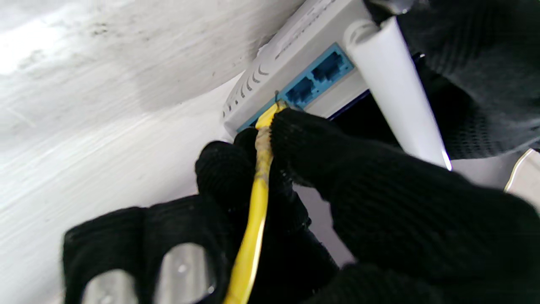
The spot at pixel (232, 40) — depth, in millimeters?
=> 160 millimeters
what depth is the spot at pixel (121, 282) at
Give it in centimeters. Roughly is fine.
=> 6 centimeters
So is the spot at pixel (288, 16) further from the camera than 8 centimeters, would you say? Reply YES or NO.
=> YES
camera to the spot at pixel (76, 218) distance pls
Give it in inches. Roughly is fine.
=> 9 inches
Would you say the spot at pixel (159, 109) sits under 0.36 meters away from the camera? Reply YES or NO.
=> YES
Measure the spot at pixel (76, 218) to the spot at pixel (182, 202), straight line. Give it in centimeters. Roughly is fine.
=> 21 centimeters
